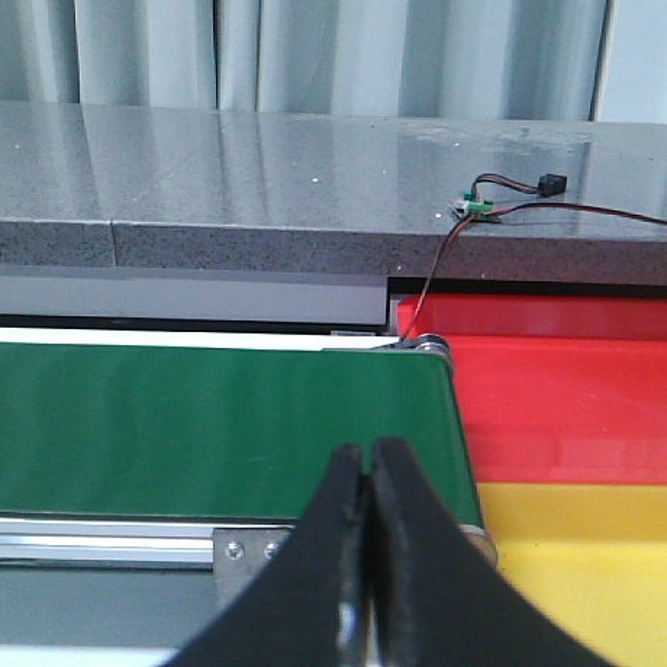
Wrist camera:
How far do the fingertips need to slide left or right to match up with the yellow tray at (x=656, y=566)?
14.3 centimetres to the right, approximately.
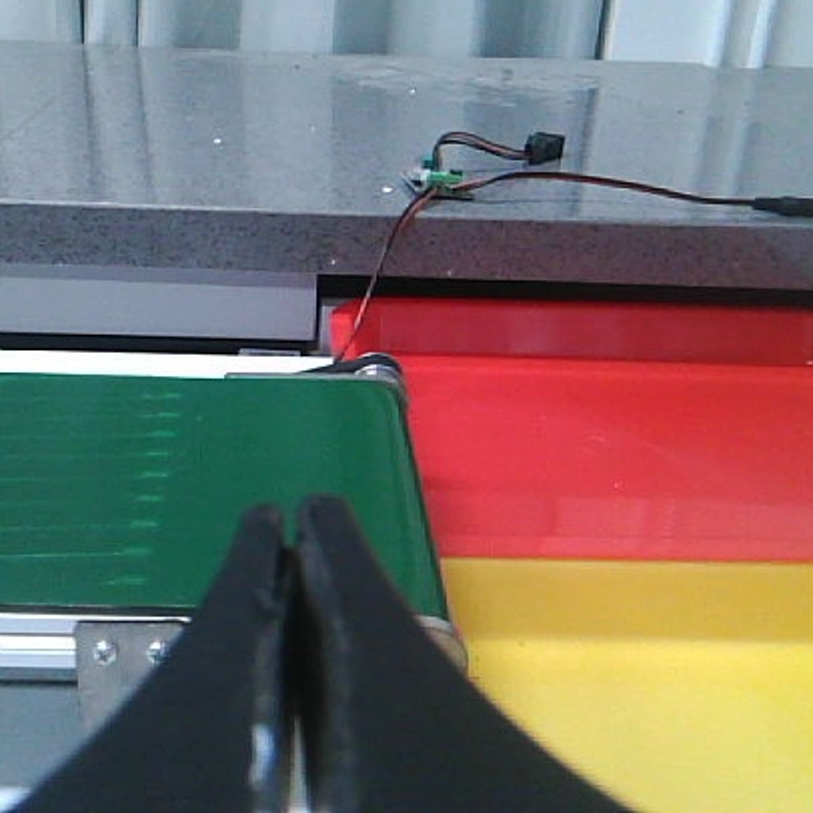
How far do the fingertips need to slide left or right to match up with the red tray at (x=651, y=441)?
18.6 centimetres to the right, approximately.
